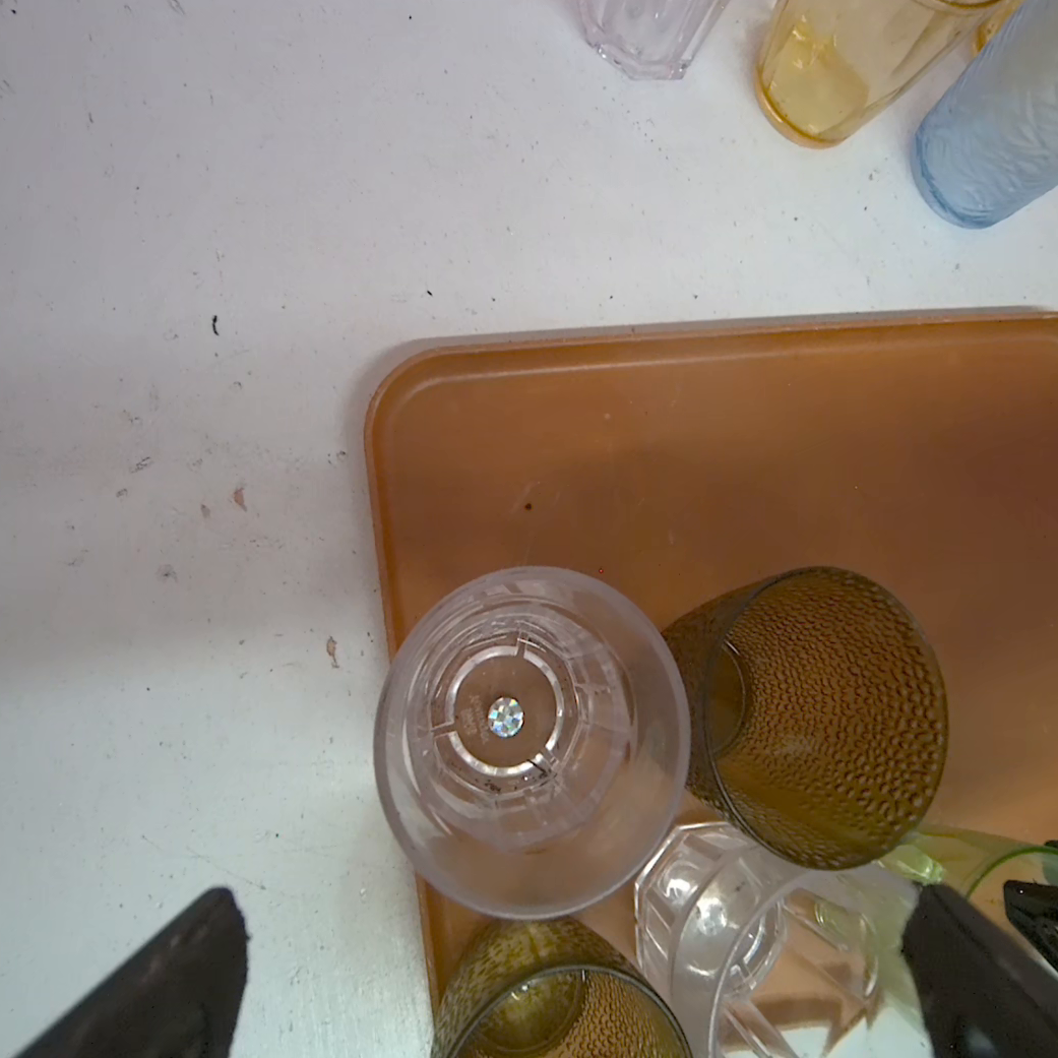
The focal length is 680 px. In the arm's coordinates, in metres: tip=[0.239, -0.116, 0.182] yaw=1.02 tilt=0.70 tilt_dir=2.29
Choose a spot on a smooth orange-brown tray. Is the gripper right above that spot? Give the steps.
Smooth orange-brown tray: pixel (912, 449)
Going straight down, the gripper lands at: (458, 785)
Offset right in the picture ≈ 0.210 m
Offset up in the picture ≈ 0.137 m
Picture right, in the arm's axes = (cos(yaw), sin(yaw)) = (cos(1.02), sin(1.02)) = (0.523, 0.852)
Picture up, in the arm's axes = (-sin(yaw), cos(yaw)) = (-0.852, 0.523)
Move = offset right · picture right + offset up · picture up = 0.210 · (0.523, 0.852) + 0.137 · (-0.852, 0.523) = (-0.007, 0.251) m
New position = tip + move = (0.239, -0.116) + (-0.007, 0.251) = (0.232, 0.135) m
Distance to move = √((-0.007)² + 0.251²) = 0.251 m
Lined up (within 0.02 m)? 0.251 ≥ 0.02, so no
